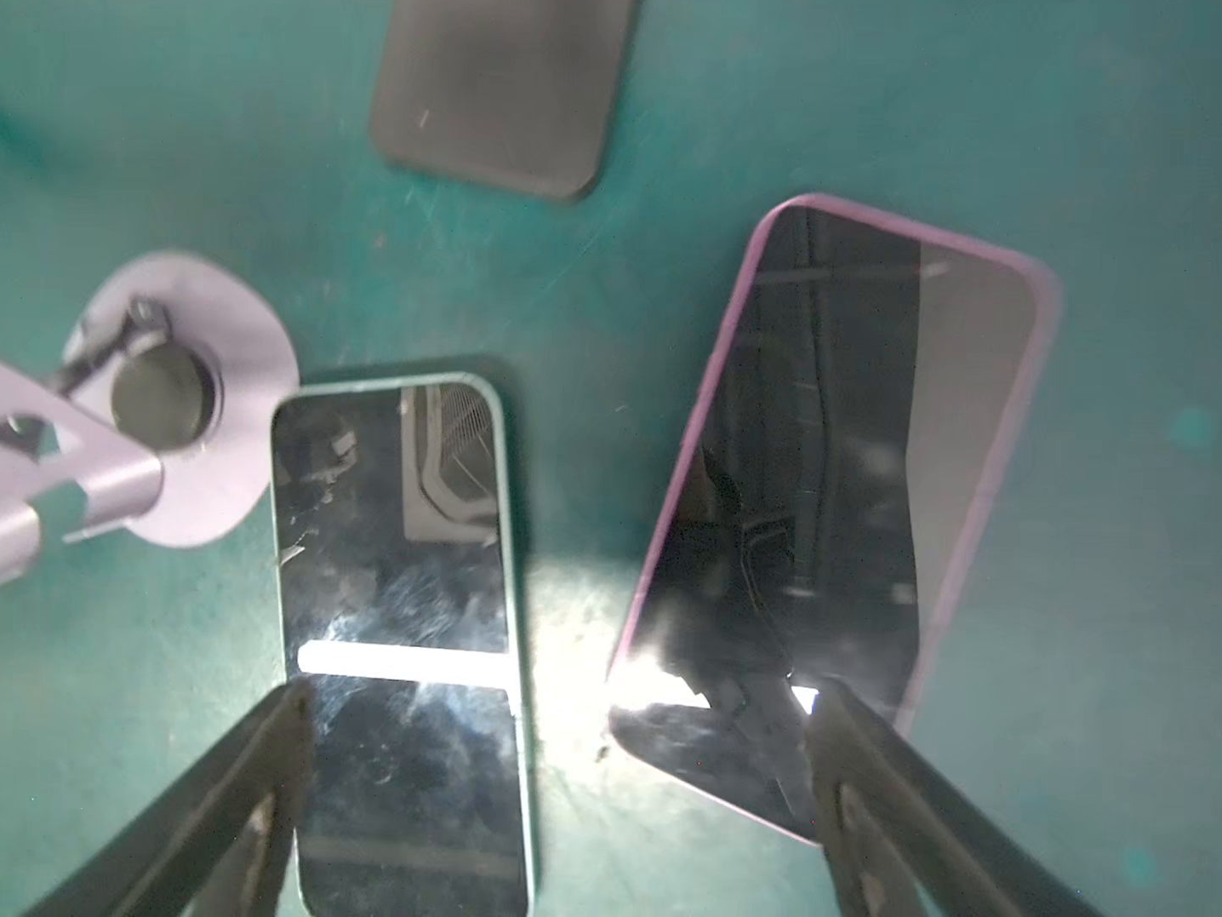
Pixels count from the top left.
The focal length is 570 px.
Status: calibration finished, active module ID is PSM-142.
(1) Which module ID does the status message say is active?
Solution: The active module ID is PSM-142.
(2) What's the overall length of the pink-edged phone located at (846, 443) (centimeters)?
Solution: about 15.0 cm
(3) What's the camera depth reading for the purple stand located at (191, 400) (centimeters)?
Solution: about 17.5 cm
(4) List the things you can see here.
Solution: There is a pink-edged phone, a phone with a pale green edge, a dark flat object with rounded corners, a pale metal stand and two dark gripper fingers.
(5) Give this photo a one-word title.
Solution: Phones
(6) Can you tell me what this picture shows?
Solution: A gripper's two dark fingers reach over a green surface where two phone-like devices with dark, shiny faces lie near a pale metal stand and a dark flat object.
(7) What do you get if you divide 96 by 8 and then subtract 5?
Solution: You get 7.
